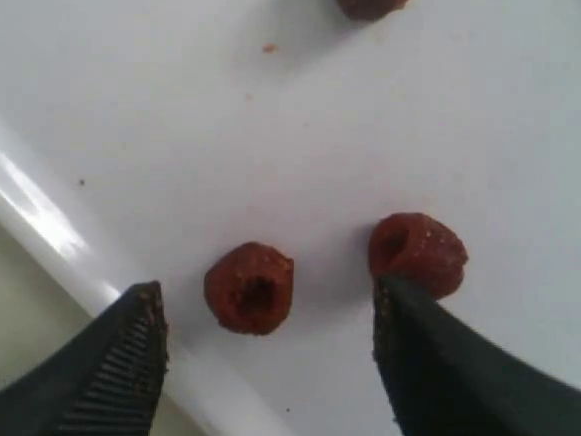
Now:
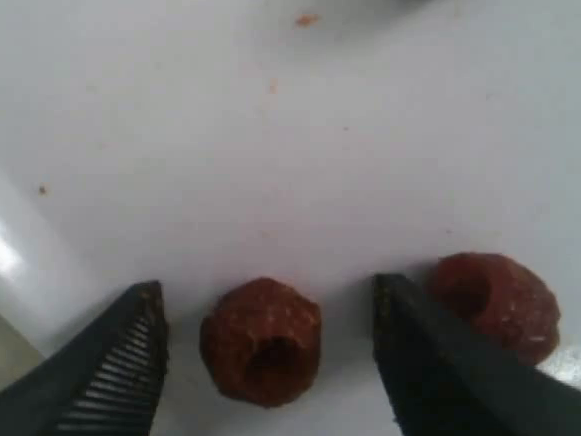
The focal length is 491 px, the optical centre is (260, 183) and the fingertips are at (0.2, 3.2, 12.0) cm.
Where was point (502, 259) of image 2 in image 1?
[421, 216]
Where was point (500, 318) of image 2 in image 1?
[413, 254]
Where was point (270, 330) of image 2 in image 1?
[254, 271]
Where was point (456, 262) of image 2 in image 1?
[390, 221]
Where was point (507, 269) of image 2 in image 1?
[422, 221]
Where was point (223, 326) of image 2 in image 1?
[220, 272]
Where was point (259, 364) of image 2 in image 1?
[248, 303]
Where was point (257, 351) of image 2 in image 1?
[245, 287]
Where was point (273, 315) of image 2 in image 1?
[256, 261]
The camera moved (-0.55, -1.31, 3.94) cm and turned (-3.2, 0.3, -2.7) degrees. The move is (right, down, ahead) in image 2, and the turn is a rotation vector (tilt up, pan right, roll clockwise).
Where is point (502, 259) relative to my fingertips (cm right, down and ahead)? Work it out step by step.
Match in image 1: (421, 216)
Lens distortion: small
With the camera's turn undone = (421, 216) rotated by (3.2, -0.3, 2.7) degrees = (417, 196)
Parallax in x = 417 - 502 = -85 px
Pixels from centre = 417 - 260 = 157 px
Depth = (focal length * move right - pixels from centre * move ahead) / parallax = (491 * (-0.55) - 157 * 3.94) / (-85) = (-270.05 - 618.58) / (-85) = -888.63 / (-85) = 10.5 cm
Right of the camera = (x - centre x) * depth / focal length = (502 - 260) * 10.5 / 491 = 5.2 cm
Down from the camera = (y - centre y) * depth / focal length = (259 - 183) * 10.5 / 491 = 1.6 cm
Offset = (right, down, depth) - fingertips = (5.2, 1.6, 10.5) - (0.2, 3.2, 12.0) = (5.0, -1.6, -1.5) cm
Would closing now pinch that exact spot? no
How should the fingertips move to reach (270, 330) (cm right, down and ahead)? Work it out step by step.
Match in image 1: (254, 271)
Lens distortion: small
With the camera's turn undone = (254, 271) rotated by (3.2, -0.3, 2.7) degrees = (248, 243)
Parallax in y = 243 - 330 = -87 px
Pixels from centre = 243 - 183 = 60 px
Depth = (focal length * move down - pixels from centre * move ahead) / parallax = (491 * (-1.31) - 60 * 3.94) / (-87) = (-643.21 - 236.4) / (-87) = -879.61 / (-87) = 10.1 cm
Right of the camera = (x - centre x) * depth / focal length = (270 - 260) * 10.1 / 491 = 0.2 cm
Down from the camera = (y - centre y) * depth / focal length = (330 - 183) * 10.1 / 491 = 3.0 cm
Offset = (right, down, depth) - fingertips = (0.2, 3.0, 10.1) - (0.2, 3.2, 12.0) = (0.0, -0.2, -1.9) cm
Would closing now pinch that exact spot? yes
